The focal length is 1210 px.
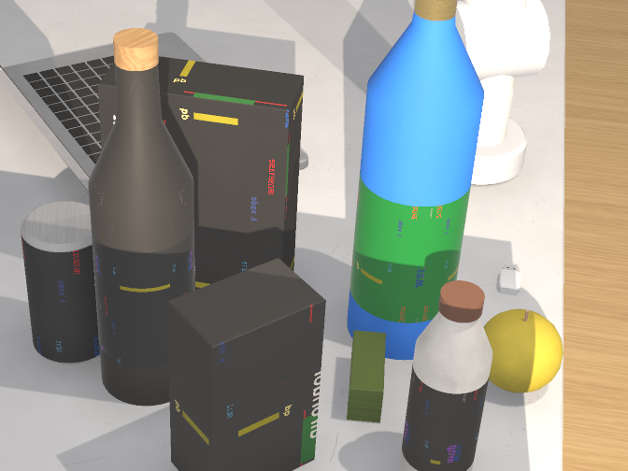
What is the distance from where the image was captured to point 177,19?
4.961 ft

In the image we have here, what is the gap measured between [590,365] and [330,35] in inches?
35.87

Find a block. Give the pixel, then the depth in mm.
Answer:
(366,377), 939 mm

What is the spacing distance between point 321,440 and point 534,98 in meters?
0.61

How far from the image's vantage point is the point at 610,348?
216.2 centimetres

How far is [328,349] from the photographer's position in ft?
3.33

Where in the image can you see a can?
(61,282)

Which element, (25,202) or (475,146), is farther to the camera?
(25,202)

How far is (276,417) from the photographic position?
854mm

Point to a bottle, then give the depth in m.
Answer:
(414, 178), 0.905 m

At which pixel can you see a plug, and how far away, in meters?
(509, 279), 1.094 meters

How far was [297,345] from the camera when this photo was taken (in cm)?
82.7

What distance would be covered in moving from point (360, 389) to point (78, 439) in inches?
8.59

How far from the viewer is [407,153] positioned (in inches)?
35.19

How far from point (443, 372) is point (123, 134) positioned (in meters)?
0.27

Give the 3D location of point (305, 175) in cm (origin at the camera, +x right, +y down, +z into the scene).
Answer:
(-0.9, -6.2, 123.3)

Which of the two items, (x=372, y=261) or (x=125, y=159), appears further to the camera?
(x=372, y=261)

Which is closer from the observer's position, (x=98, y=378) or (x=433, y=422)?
(x=433, y=422)

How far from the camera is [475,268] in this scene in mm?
1118

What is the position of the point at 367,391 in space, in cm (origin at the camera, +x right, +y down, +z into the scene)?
(4.1, 11.9, 92.8)

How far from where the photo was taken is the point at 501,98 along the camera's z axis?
120.0 cm
